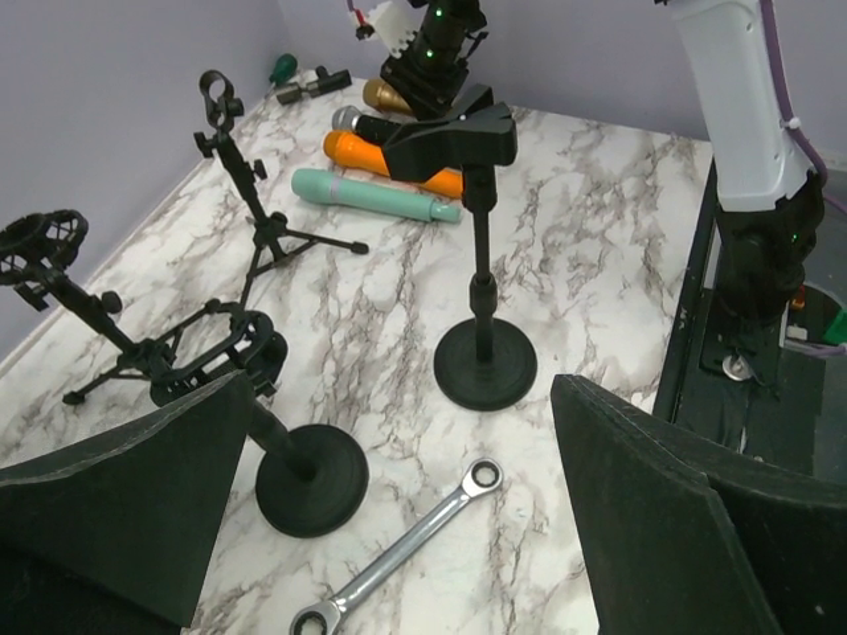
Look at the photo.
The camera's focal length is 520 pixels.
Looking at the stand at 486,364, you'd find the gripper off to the left in this shot.
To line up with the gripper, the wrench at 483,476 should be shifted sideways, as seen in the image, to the left.
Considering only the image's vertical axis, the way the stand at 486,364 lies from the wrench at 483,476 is up.
